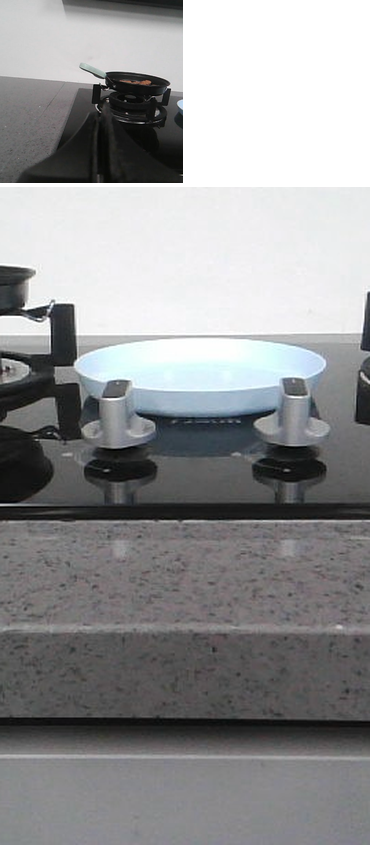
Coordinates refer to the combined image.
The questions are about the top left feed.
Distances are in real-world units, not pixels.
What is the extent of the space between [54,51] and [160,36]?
409 millimetres

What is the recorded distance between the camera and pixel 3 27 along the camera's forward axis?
2.301ft

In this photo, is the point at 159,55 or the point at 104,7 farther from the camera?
the point at 159,55

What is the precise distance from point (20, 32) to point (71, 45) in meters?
0.192

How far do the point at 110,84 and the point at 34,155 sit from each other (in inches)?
8.44

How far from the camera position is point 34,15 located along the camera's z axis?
68.6 cm

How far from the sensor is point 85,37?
2.309 feet

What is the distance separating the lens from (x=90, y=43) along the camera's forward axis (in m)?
0.710

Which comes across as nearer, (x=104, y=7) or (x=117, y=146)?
(x=117, y=146)

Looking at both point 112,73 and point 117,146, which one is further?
point 112,73

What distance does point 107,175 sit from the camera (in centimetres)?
7.5

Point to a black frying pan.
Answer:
[137,82]

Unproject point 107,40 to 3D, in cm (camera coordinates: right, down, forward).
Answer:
(6.0, -19.4, 70.4)

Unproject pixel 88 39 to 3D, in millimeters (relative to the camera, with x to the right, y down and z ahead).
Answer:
(-12, -197, 706)

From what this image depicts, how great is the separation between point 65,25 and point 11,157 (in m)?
0.533

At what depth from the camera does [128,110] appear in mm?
435

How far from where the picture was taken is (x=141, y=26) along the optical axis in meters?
0.684

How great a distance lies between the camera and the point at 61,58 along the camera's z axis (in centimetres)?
73.2
